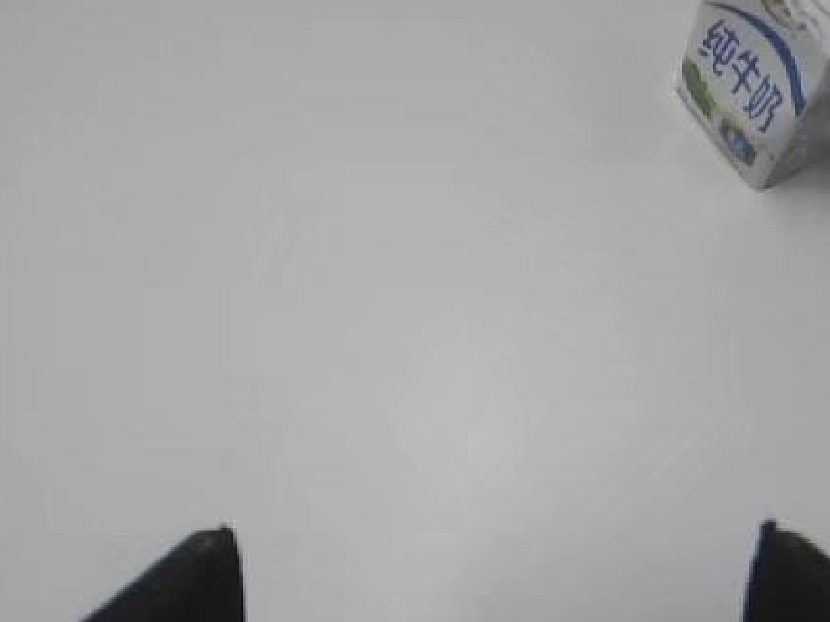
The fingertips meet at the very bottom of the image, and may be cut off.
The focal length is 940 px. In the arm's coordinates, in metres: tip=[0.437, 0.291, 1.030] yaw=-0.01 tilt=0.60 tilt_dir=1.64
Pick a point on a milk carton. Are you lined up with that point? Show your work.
Milk carton: at (804, 22)
Spot straight below the gripper: (509, 577)
Gap right in the image ≈ 0.097 m
Gap up in the image ≈ 0.178 m
Image right, in the arm's axes = (cos(yaw), sin(yaw)) = (cos(-0.01), sin(-0.01)) = (1.000, -0.010)
Image up, in the arm's axes = (-sin(yaw), cos(yaw)) = (0.010, 1.000)
Move = gap right · image right + gap up · image up = 0.097 · (1.000, -0.010) + 0.178 · (0.010, 1.000) = (0.099, 0.177) m
New position = tip + move = (0.437, 0.291) + (0.099, 0.177) = (0.536, 0.468) m
Length of the move = √(0.099² + 0.177²) = 0.203 m
Lined up (within 0.02 m)? 0.203 ≥ 0.02, so no
